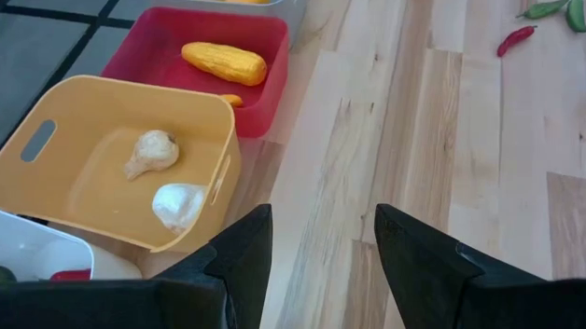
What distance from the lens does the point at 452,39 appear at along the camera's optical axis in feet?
1.26

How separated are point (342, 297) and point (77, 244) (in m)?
0.27

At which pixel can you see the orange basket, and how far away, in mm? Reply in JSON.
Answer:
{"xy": [117, 164], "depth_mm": 345}

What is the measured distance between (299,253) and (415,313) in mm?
215

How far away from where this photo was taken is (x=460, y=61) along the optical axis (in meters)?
0.37

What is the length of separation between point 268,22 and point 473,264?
33.6cm

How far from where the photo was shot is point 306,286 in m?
0.27

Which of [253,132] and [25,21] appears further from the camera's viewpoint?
[25,21]

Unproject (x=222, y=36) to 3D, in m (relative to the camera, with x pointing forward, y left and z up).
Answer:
(0.373, 0.087, 0.157)

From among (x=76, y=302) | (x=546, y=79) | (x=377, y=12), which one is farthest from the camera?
(x=377, y=12)

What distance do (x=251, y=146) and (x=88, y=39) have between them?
74.80 inches

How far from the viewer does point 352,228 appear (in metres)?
0.29

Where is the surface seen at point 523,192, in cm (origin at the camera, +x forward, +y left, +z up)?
(28.9, -22.4, -2.7)

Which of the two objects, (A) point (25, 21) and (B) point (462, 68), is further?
(A) point (25, 21)

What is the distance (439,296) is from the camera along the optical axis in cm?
6.6

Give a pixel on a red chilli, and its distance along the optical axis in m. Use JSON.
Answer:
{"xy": [515, 38], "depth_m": 0.364}

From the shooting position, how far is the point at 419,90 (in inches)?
13.92

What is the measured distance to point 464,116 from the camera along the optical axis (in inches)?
13.11

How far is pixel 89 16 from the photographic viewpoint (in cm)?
181.1
